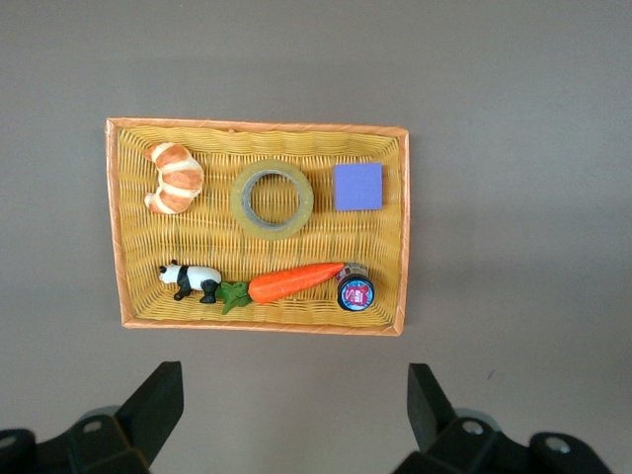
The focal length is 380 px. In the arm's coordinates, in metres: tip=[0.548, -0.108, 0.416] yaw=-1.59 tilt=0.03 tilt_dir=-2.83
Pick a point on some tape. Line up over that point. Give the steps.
Tape: at (269, 231)
Spot straight below the gripper: (309, 250)
Gap right in the image ≈ -0.054 m
Gap up in the image ≈ 0.034 m
Image right, in the arm's axes = (cos(yaw), sin(yaw)) = (cos(-1.59), sin(-1.59)) = (-0.019, -1.000)
Image up, in the arm's axes = (-sin(yaw), cos(yaw)) = (1.000, -0.019)
Move = gap right * image right + gap up * image up = -0.054 * (-0.019, -1.000) + 0.034 * (1.000, -0.019) = (0.035, 0.053) m
Target = tip + move = (0.548, -0.108) + (0.035, 0.053) = (0.583, -0.055) m
Distance to move = sqrt(0.035^2 + 0.053^2) = 0.064 m
Lined up before moving (within 0.02 m)? 0.064 >= 0.02, so no
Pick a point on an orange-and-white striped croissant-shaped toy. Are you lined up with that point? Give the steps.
Orange-and-white striped croissant-shaped toy: at (181, 175)
Spot straight below the gripper: (309, 250)
Gap right in the image ≈ -0.168 m
Gap up in the image ≈ 0.113 m
Image right, in the arm's axes = (cos(yaw), sin(yaw)) = (cos(-1.59), sin(-1.59)) = (-0.019, -1.000)
Image up, in the arm's axes = (-sin(yaw), cos(yaw)) = (1.000, -0.019)
Move = gap right * image right + gap up * image up = -0.168 * (-0.019, -1.000) + 0.113 * (1.000, -0.019) = (0.116, 0.166) m
Target = tip + move = (0.548, -0.108) + (0.116, 0.166) = (0.664, 0.058) m
Distance to move = sqrt(0.116^2 + 0.166^2) = 0.203 m
Lined up (within 0.02 m)? 0.203 >= 0.02, so no
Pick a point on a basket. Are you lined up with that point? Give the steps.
Basket: at (202, 236)
Spot straight below the gripper: (309, 250)
Gap right in the image ≈ -0.159 m
Gap up in the image ≈ 0.025 m
Image right, in the arm's axes = (cos(yaw), sin(yaw)) = (cos(-1.59), sin(-1.59)) = (-0.019, -1.000)
Image up, in the arm's axes = (-sin(yaw), cos(yaw)) = (1.000, -0.019)
Move = gap right * image right + gap up * image up = -0.159 * (-0.019, -1.000) + 0.025 * (1.000, -0.019) = (0.028, 0.159) m
Target = tip + move = (0.548, -0.108) + (0.028, 0.159) = (0.576, 0.051) m
Distance to move = sqrt(0.028^2 + 0.159^2) = 0.161 m
Lined up (within 0.02 m)? 0.161 >= 0.02, so no
